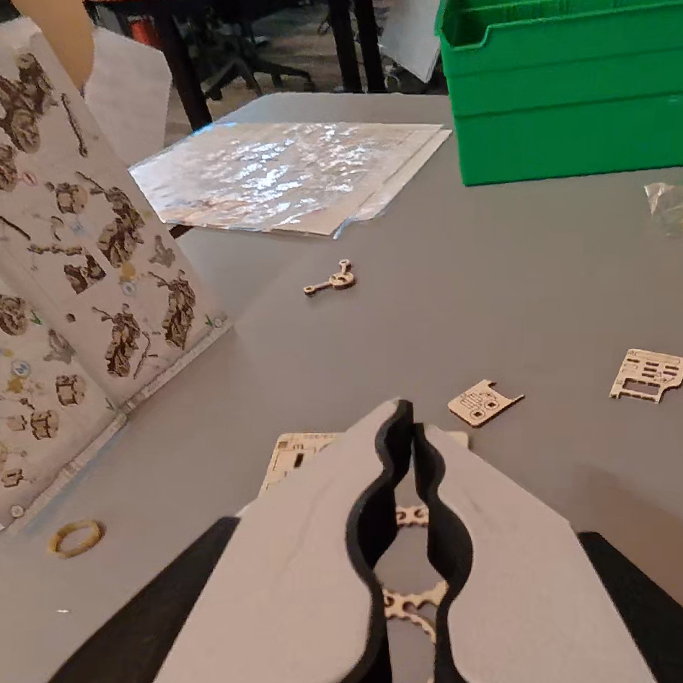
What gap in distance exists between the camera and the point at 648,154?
17.32 inches

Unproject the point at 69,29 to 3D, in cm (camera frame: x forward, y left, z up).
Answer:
(36.8, 13.4, 15.0)

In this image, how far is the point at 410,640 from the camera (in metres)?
0.183

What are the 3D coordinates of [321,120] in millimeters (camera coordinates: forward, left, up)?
(687, 12, 216)

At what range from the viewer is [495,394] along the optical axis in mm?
275

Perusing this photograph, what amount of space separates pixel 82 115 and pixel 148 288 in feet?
0.275

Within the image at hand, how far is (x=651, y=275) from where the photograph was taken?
335 mm

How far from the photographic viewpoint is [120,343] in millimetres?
333

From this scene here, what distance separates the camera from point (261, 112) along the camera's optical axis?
0.751 metres

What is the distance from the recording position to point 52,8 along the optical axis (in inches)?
14.31

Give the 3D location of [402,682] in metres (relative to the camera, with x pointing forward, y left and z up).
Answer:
(0.171, -0.020, -0.113)

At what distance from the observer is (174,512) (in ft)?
0.860

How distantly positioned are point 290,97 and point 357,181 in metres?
0.295

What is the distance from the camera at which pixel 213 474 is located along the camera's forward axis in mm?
277
